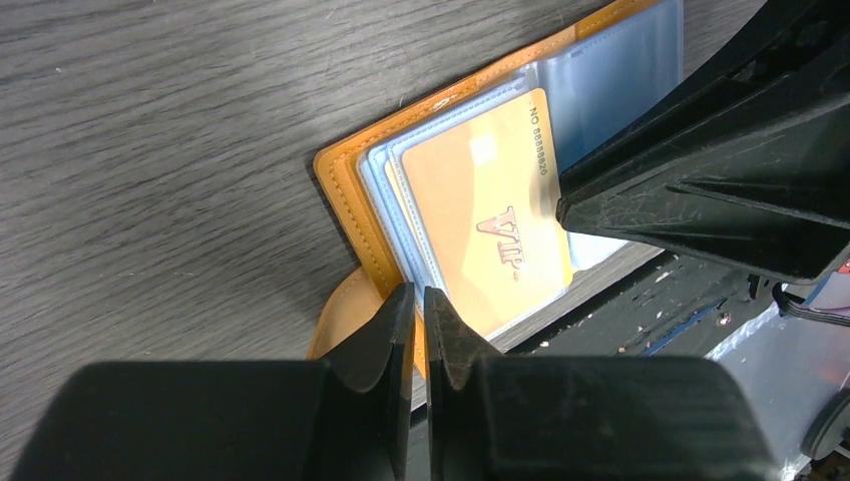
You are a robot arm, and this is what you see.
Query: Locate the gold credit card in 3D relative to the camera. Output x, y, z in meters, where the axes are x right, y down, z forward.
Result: (0.019, -0.024, 0.143)
